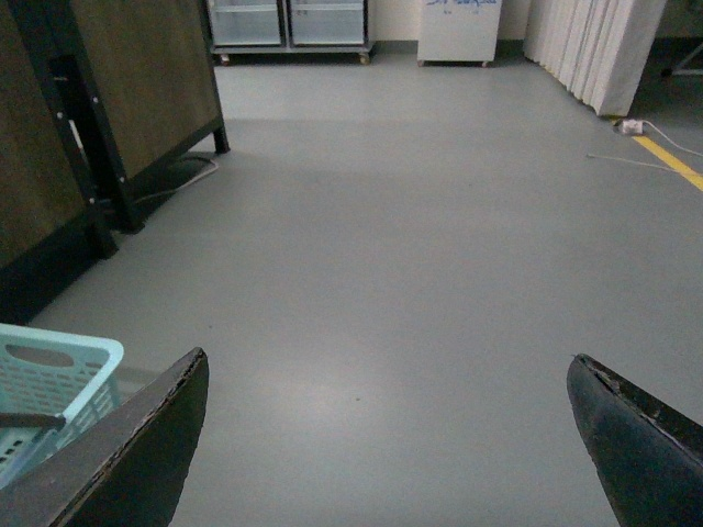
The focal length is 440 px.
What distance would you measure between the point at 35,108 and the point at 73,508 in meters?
1.087

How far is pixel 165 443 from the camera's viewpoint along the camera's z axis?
0.260 ft

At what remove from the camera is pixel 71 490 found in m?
0.060

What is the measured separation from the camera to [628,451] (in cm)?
8.1

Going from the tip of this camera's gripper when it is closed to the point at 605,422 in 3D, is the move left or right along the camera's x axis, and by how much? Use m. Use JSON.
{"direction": "right", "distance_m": 0.043}

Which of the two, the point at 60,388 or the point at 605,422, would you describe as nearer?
the point at 605,422

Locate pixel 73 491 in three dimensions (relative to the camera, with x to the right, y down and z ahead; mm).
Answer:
(-39, 31, 60)

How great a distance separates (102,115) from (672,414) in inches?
49.07

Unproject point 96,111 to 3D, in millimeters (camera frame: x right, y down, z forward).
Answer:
(-610, -376, 1034)

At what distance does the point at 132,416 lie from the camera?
74 mm

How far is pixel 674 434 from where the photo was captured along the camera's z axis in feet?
0.238

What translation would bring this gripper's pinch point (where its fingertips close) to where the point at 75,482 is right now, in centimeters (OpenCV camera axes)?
(-4.7, 0.8, -3.9)

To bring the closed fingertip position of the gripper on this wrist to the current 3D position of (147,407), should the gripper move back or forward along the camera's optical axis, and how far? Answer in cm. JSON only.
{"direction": "back", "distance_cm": 2.4}

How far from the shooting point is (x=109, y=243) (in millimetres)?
1122

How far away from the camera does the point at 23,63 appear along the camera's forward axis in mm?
856

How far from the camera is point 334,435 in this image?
67.7 cm

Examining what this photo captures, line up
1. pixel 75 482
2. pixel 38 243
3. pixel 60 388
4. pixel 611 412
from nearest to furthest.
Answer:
pixel 75 482
pixel 611 412
pixel 60 388
pixel 38 243

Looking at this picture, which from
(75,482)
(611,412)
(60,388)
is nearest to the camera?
(75,482)

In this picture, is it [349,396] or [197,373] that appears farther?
[349,396]

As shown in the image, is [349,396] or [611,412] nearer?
[611,412]

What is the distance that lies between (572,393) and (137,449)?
0.090 meters

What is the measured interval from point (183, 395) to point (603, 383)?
83 mm

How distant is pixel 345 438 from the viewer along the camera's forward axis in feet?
2.198

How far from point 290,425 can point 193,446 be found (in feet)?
2.122

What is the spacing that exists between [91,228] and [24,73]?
0.360 m

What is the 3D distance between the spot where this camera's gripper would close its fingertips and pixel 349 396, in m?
0.669

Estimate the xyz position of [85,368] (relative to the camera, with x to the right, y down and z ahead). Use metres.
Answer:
(-0.360, 0.135, 0.586)
